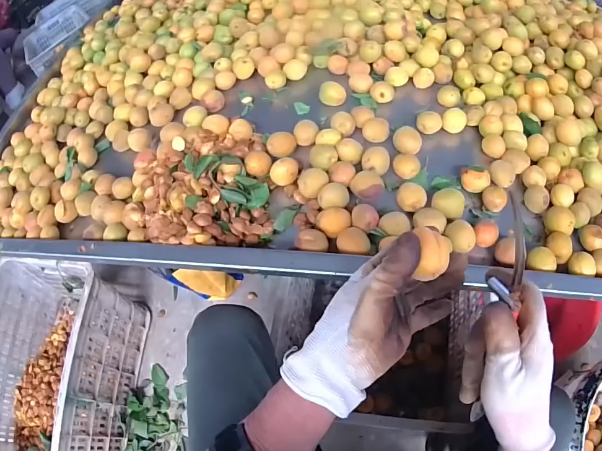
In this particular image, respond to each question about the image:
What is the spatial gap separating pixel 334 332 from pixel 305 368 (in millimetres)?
34

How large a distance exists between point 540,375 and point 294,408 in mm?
182

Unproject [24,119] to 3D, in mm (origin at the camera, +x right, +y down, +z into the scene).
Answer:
(-717, -307, 769)

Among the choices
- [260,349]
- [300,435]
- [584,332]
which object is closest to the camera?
[300,435]

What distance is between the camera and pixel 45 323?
892mm

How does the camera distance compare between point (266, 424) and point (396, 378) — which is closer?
point (266, 424)

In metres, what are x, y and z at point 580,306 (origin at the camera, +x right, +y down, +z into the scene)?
(0.662, 0.170, 0.711)

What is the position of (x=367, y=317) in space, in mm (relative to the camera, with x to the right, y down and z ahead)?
(46, 64, 257)

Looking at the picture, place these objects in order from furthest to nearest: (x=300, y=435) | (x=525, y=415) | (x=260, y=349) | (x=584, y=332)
(x=584, y=332), (x=260, y=349), (x=300, y=435), (x=525, y=415)

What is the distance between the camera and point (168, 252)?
18.45 inches

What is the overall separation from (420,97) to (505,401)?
1.916 feet

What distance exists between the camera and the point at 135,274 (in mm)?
964

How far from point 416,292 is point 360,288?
7.6cm

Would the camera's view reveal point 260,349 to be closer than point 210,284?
Yes

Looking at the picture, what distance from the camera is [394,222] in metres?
0.48

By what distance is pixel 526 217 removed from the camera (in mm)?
498

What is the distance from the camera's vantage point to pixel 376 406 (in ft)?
2.39

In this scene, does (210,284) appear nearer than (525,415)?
No

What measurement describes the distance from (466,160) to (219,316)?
47.4cm

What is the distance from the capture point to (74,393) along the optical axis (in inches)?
23.46

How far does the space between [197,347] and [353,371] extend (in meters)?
0.25

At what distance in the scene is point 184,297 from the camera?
0.93 m

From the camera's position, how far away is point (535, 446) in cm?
20.4
